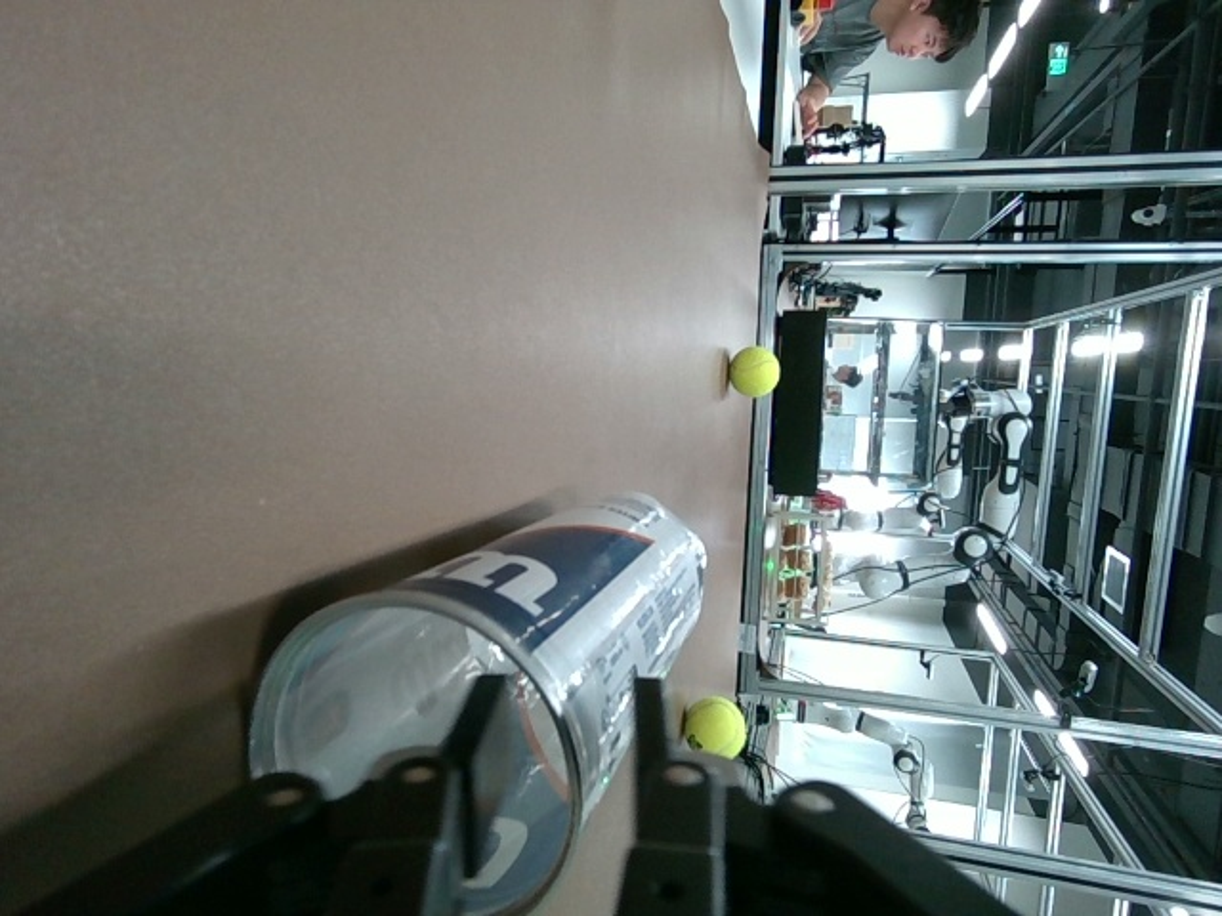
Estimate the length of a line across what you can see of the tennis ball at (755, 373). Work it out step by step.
Actual size: about 6.2 cm
Edges: (755, 348), (755, 395)
Size in the image = 395 - 348 = 47 px
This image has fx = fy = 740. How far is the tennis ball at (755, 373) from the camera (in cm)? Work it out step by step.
Distance = focal length * actual size / size in the image = 740 * 6.2 / 47 = 97.6 cm
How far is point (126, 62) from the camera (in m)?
0.12
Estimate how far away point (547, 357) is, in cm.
32.3
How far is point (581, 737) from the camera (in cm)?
15.3
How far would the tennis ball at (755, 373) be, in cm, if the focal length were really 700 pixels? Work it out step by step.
Distance = focal length * actual size / size in the image = 700 * 6.2 / 47 = 92.3 cm
